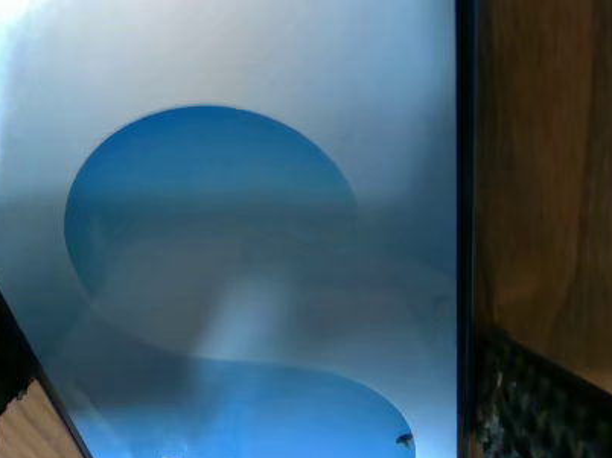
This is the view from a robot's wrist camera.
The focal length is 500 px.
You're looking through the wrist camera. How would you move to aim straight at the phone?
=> You'd go 0.8 cm left and 5.6 cm up.
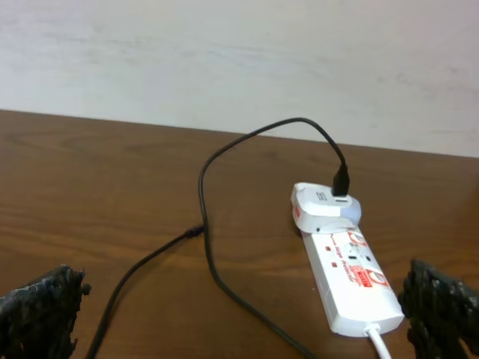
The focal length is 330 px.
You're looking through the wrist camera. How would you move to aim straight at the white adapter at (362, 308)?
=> You'd go 10.7 cm right and 14.2 cm down.
